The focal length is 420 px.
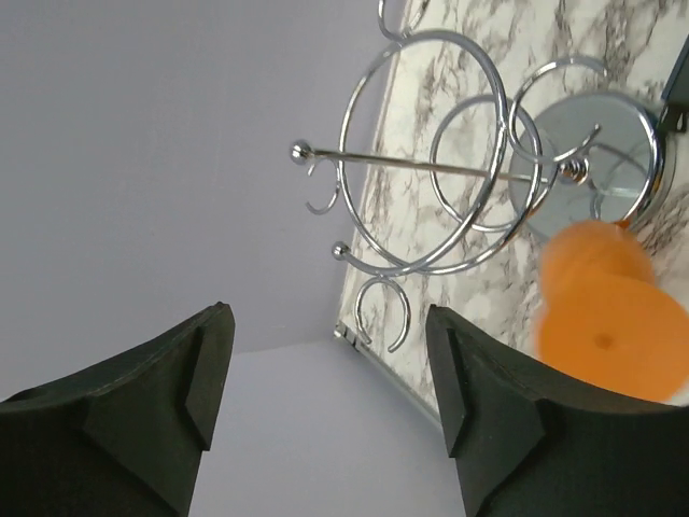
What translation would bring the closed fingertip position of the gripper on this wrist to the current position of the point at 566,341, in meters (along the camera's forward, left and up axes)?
(0.077, -0.125, -0.023)

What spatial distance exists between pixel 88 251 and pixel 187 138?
18.5 centimetres

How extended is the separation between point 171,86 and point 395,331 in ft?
1.447

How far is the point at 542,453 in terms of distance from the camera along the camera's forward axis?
6.7 centimetres

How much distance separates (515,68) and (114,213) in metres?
0.497

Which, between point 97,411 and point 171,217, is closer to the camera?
point 97,411

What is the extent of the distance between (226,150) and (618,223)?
17.97 inches

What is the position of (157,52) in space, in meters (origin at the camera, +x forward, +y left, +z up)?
(0.470, 0.214, 0.238)

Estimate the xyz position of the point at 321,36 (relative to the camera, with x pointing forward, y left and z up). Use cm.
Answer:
(56.2, 3.6, 30.5)

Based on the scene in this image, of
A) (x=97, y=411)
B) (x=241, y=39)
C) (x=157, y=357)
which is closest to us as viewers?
(x=97, y=411)

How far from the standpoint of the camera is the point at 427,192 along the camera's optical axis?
0.573 metres

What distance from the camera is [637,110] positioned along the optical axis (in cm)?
35.5

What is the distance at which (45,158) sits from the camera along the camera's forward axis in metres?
0.454

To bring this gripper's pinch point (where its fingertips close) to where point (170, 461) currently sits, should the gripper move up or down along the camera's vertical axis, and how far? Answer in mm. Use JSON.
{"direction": "down", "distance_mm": 29}

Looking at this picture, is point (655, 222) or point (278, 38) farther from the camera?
point (278, 38)

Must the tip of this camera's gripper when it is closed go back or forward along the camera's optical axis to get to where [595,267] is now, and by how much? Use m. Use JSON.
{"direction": "forward", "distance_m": 0.084}

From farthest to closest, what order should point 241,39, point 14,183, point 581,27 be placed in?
1. point 241,39
2. point 14,183
3. point 581,27

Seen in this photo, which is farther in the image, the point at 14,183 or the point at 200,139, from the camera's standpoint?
the point at 200,139

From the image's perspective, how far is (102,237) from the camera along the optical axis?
517 millimetres

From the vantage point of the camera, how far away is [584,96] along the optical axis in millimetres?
395

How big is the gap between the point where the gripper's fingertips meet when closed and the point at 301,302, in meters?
0.588

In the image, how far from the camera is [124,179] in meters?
0.505

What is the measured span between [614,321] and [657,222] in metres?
0.200

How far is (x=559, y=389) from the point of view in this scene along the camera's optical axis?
7.6cm

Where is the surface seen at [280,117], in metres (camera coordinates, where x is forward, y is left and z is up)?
(0.580, 0.093, 0.201)

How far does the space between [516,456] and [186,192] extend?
54.8cm

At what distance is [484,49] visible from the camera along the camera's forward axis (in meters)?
0.491
